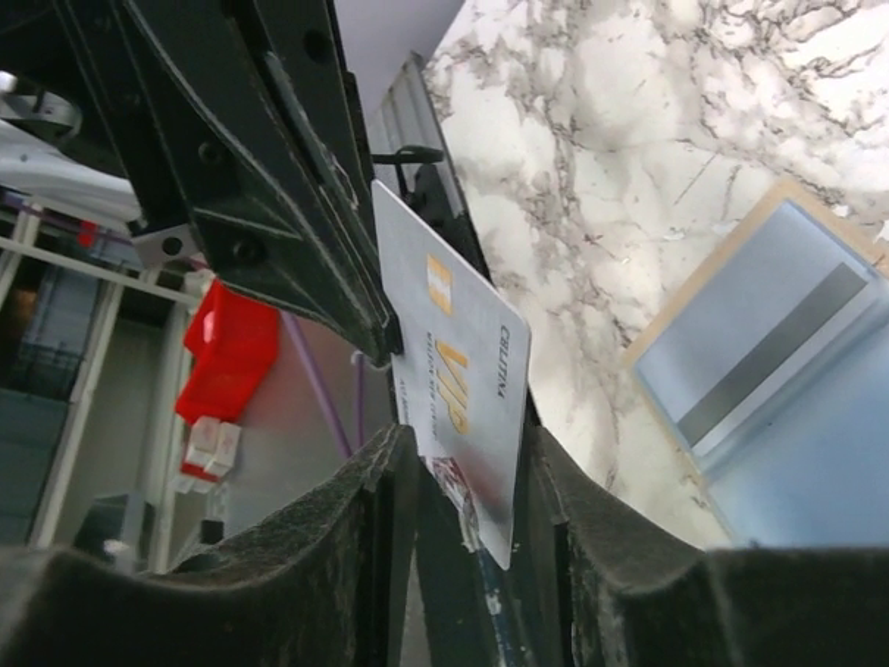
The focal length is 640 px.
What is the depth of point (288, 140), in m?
0.155
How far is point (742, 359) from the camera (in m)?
0.240
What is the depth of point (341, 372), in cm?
57.0
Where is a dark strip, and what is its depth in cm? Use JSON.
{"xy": [839, 285], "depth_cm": 21.9}
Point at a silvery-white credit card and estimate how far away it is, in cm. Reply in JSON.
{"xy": [459, 366], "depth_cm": 12.9}
